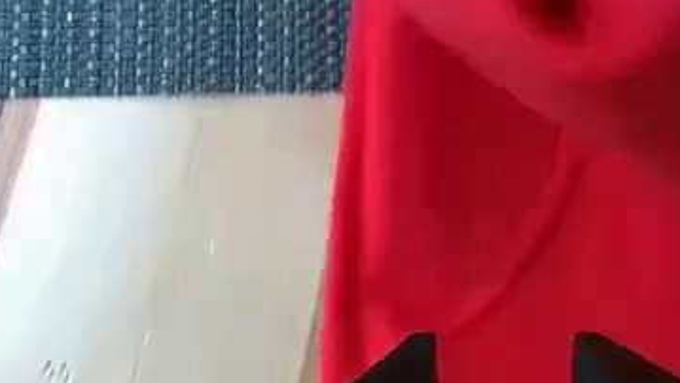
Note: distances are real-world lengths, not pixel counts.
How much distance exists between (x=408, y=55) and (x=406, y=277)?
0.061 m

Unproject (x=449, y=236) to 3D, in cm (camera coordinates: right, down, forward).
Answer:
(3.1, 1.2, 16.8)

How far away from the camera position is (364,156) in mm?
177

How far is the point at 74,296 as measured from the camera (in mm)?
181

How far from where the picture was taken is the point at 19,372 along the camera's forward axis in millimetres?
177

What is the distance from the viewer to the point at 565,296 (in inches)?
6.27

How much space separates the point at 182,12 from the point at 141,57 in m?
0.019

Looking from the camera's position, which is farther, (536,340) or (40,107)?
(40,107)

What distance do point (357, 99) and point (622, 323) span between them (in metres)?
0.099

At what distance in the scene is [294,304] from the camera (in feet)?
0.581

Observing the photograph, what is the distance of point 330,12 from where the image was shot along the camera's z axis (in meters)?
0.198

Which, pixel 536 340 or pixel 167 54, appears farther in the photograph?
pixel 167 54

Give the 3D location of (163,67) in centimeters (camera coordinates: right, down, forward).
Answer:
(-5.0, -3.6, 19.6)

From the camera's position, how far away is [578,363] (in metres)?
0.095

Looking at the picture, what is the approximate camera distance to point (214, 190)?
0.187 m

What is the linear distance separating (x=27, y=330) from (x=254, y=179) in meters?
0.073

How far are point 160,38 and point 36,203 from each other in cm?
5.9

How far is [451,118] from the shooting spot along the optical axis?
0.173 m

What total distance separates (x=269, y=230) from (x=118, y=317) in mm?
47

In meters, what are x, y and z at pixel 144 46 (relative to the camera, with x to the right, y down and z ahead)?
(-0.056, -0.042, 0.198)
